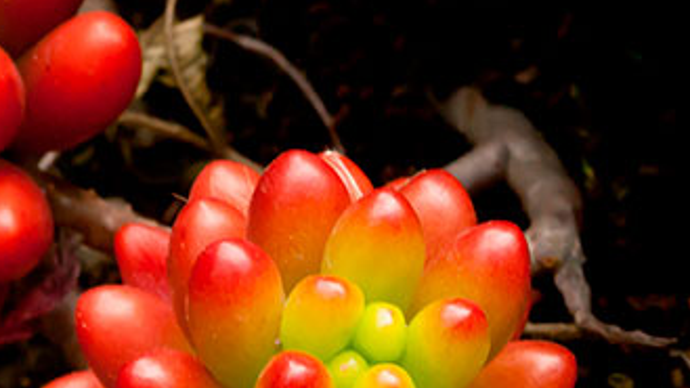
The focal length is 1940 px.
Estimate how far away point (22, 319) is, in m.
0.184
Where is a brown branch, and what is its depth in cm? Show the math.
Position in the image: (537, 200)
Endpoints: (462, 89), (626, 342)
Size in pixels = √((626 − 462)² + (342 − 89)²) = 302 px
True size ≈ 3.1 cm
Depth = focal length × true size / size in pixels = 1940 × 3.1 / 302 = 19.9 cm
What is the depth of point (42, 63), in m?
0.173
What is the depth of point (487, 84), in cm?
21.2
